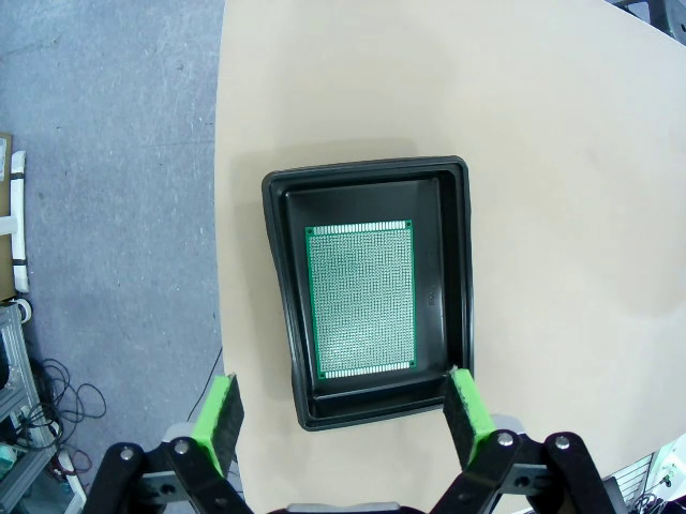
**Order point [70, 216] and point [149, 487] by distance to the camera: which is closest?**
Point [149, 487]

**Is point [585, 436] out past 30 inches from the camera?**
Nope

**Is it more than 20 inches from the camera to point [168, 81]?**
Yep

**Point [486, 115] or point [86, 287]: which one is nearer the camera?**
Point [486, 115]

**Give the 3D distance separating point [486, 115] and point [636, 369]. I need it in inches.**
Roughly 13.8 inches

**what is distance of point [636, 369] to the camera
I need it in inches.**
Roughly 14.0 inches

